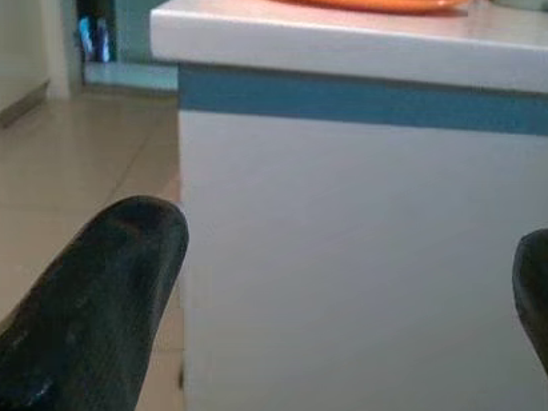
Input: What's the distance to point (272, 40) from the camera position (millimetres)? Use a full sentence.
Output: From where the picture was taken, point (272, 40) is about 409 millimeters away.
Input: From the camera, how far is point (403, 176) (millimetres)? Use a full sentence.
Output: The distance from the camera to point (403, 176) is 485 millimeters.
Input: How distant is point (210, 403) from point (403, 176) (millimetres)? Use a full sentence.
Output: The Euclidean distance from point (403, 176) to point (210, 403) measures 356 millimeters.
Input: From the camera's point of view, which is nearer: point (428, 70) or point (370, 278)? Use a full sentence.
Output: The nearer to the camera, of point (428, 70) and point (370, 278), is point (428, 70).
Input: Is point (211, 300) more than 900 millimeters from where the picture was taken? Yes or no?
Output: no
